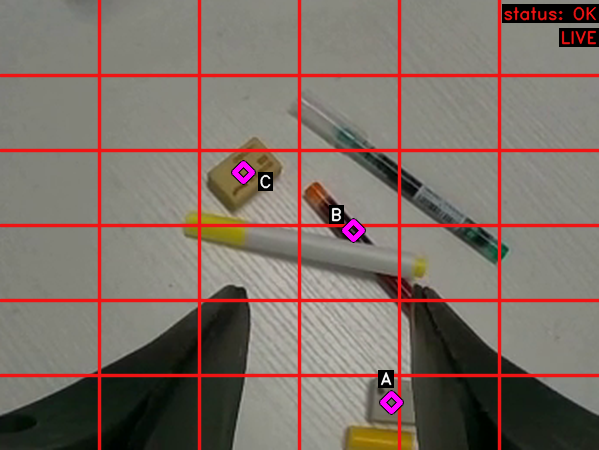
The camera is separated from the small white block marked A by 13.1 inches.
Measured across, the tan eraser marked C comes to 0.9 inches.
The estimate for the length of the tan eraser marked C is 1.4 inches.
